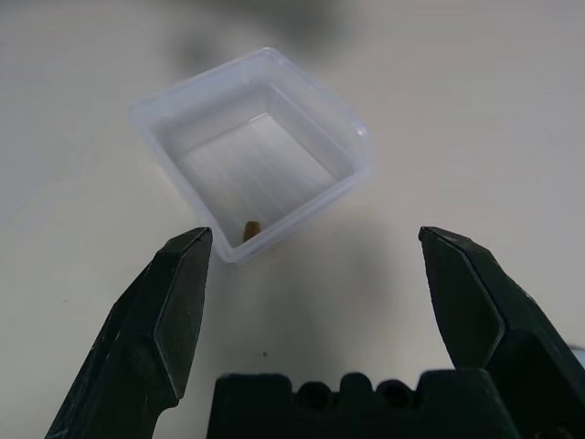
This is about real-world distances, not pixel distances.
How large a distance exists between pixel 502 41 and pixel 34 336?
40.5cm

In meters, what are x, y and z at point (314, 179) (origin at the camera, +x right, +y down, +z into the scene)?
(0.018, -0.025, 0.228)

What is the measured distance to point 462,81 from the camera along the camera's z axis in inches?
11.19

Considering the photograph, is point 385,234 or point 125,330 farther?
point 385,234

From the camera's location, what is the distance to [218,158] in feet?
0.782

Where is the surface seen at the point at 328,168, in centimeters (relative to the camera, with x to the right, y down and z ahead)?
(2.7, -3.3, 23.3)

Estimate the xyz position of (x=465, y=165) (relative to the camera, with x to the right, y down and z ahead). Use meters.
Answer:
(0.118, -0.036, 0.237)

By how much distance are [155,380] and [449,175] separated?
21.3 centimetres

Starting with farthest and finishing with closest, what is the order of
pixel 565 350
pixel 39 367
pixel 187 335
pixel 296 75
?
pixel 296 75, pixel 39 367, pixel 187 335, pixel 565 350

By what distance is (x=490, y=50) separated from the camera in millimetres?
306

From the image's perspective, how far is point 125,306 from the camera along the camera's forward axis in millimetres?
85

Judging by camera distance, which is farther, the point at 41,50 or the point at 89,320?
the point at 41,50

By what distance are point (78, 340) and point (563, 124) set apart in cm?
33.8

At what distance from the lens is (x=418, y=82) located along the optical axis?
0.284 meters

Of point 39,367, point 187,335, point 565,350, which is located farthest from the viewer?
point 39,367

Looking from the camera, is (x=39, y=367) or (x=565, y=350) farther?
(x=39, y=367)

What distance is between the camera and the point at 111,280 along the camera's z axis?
20.2 centimetres

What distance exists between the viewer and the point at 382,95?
27.6cm

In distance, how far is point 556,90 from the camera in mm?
276

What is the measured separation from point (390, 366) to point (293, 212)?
0.095m

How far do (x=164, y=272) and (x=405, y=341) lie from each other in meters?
0.133

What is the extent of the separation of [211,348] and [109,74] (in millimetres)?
252

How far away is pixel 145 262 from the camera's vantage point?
8.15 inches
